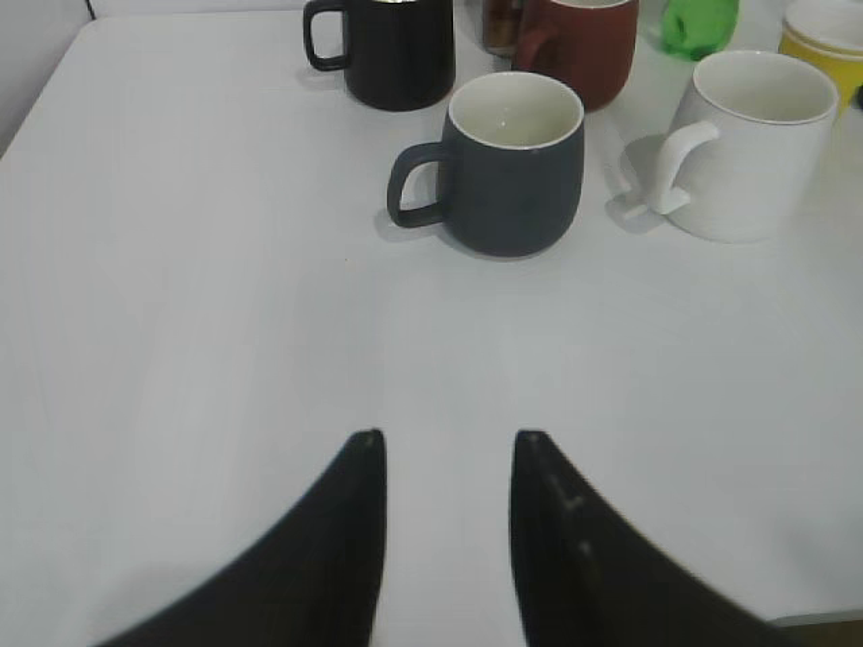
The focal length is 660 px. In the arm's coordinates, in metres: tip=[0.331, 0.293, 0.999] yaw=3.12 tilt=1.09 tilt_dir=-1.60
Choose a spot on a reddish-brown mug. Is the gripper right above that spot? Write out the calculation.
Reddish-brown mug: at (573, 41)
Where the gripper would land: below the image
Error right in the image ≈ 0.094 m
Error up in the image ≈ 0.395 m
Image right, in the arm's axes = (cos(yaw), sin(yaw)) = (cos(3.12), sin(3.12)) = (-1.000, 0.022)
Image up, in the arm's axes = (-sin(yaw), cos(yaw)) = (-0.022, -1.000)
Move = error right · image right + error up · image up = 0.094 · (-1.000, 0.022) + 0.395 · (-0.022, -1.000) = (-0.103, -0.393) m
Target = tip + move = (0.331, 0.293) + (-0.103, -0.393) = (0.228, -0.100) m
Distance to move = √((-0.103)² + (-0.393)²) = 0.406 m
Lined up (within 0.02 m)? 0.406 ≥ 0.02, so no
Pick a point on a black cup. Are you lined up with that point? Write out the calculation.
Black cup: at (510, 151)
Where the gripper would land: below the image
Error right in the image ≈ 0.038 m
Error up in the image ≈ 0.235 m
Image right, in the arm's axes = (cos(yaw), sin(yaw)) = (cos(3.12), sin(3.12)) = (-1.000, 0.022)
Image up, in the arm's axes = (-sin(yaw), cos(yaw)) = (-0.022, -1.000)
Move = error right · image right + error up · image up = 0.038 · (-1.000, 0.022) + 0.235 · (-0.022, -1.000) = (-0.043, -0.234) m
Target = tip + move = (0.331, 0.293) + (-0.043, -0.234) = (0.288, 0.059) m
Distance to move = √((-0.043)² + (-0.234)²) = 0.238 m
Lined up (within 0.02 m)? 0.238 ≥ 0.02, so no
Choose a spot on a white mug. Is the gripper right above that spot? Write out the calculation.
White mug: at (742, 148)
Where the gripper would land: below the image
Error right in the image ≈ 0.169 m
Error up in the image ≈ 0.255 m
Image right, in the arm's axes = (cos(yaw), sin(yaw)) = (cos(3.12), sin(3.12)) = (-1.000, 0.022)
Image up, in the arm's axes = (-sin(yaw), cos(yaw)) = (-0.022, -1.000)
Move = error right · image right + error up · image up = 0.169 · (-1.000, 0.022) + 0.255 · (-0.022, -1.000) = (-0.175, -0.251) m
Target = tip + move = (0.331, 0.293) + (-0.175, -0.251) = (0.156, 0.042) m
Distance to move = √((-0.175)² + (-0.251)²) = 0.306 m
Lined up (within 0.02 m)? 0.306 ≥ 0.02, so no
